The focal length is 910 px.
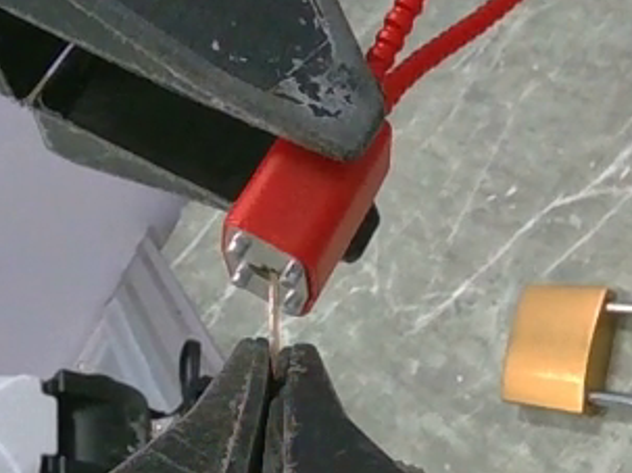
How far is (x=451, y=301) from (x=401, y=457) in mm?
87

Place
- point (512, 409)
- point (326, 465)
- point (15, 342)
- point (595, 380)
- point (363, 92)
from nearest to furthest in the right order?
point (326, 465), point (363, 92), point (595, 380), point (512, 409), point (15, 342)

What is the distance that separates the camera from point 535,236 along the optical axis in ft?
1.50

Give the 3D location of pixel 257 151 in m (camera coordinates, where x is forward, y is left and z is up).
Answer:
(0.188, 0.012, 0.018)

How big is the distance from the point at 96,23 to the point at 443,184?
393mm

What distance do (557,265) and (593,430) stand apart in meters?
0.08

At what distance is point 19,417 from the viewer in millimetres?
462

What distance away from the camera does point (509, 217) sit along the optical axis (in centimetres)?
47.5

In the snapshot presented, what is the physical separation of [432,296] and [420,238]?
0.132 ft

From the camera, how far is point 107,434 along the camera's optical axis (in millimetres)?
489

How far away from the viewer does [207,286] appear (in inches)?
27.34

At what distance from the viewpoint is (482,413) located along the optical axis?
1.462 feet

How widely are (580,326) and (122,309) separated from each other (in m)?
0.48

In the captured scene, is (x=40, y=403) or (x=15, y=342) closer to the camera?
(x=40, y=403)

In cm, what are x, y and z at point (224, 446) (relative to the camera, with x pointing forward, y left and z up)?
(9.6, 1.0, -2.3)

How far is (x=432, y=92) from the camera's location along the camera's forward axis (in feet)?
1.83

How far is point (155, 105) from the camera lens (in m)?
0.19

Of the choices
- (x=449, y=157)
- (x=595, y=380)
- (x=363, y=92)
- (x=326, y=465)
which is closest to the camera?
(x=326, y=465)

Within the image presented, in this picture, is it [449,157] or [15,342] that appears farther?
[15,342]

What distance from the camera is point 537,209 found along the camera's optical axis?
1.519ft

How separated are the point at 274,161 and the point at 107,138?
5.4cm

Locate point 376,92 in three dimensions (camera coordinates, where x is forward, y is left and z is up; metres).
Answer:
(0.150, -0.010, 0.024)

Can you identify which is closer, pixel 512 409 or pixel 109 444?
pixel 512 409
